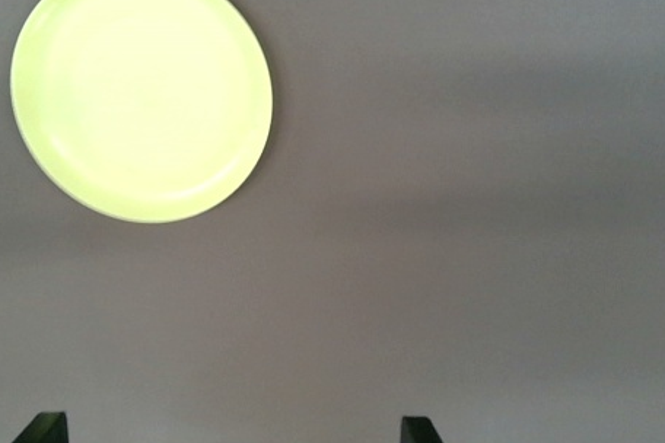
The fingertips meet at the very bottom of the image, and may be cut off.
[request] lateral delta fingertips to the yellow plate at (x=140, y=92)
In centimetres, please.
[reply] Left: 8.7cm
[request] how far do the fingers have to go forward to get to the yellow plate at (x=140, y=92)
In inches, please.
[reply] About 10.4in
